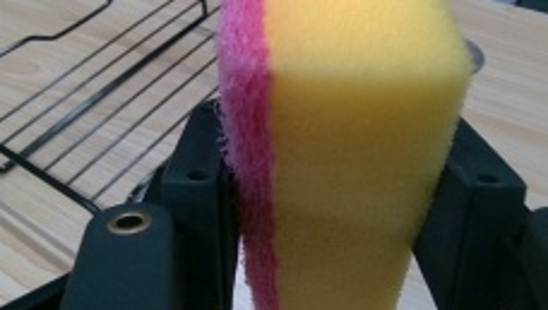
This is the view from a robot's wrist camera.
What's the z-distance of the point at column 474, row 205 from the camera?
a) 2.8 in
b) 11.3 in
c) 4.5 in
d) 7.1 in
a)
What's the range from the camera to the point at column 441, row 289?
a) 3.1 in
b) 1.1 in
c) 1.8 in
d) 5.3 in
a)
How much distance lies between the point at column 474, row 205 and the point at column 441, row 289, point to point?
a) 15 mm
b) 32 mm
a)
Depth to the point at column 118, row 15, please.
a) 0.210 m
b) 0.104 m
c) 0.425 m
c)
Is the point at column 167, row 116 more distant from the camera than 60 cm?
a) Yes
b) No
b)
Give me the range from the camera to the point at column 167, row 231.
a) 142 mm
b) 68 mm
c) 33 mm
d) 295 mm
b)
